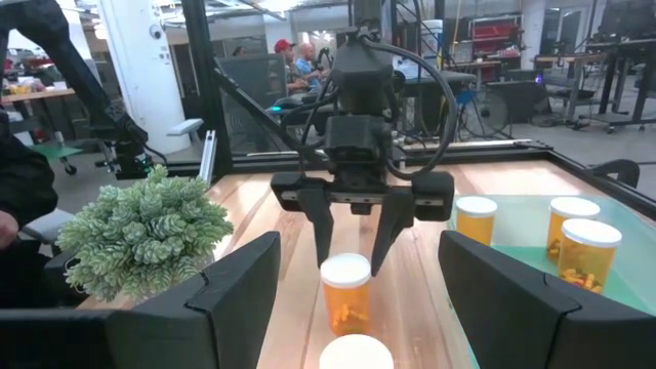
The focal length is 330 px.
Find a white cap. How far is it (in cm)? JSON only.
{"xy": [356, 352], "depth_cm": 21.3}
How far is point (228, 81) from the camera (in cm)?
72.3
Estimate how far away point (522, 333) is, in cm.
6.7
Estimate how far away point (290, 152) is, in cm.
83.7
